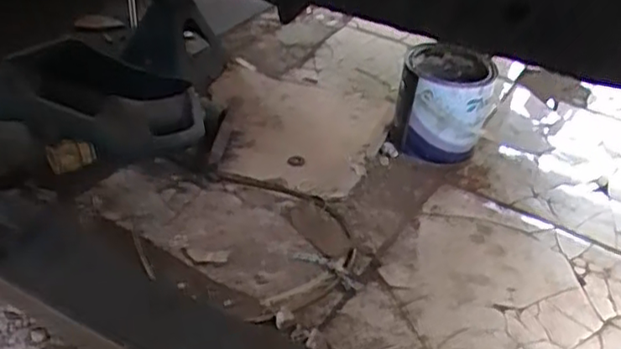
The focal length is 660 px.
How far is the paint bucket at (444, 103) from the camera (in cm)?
109.4
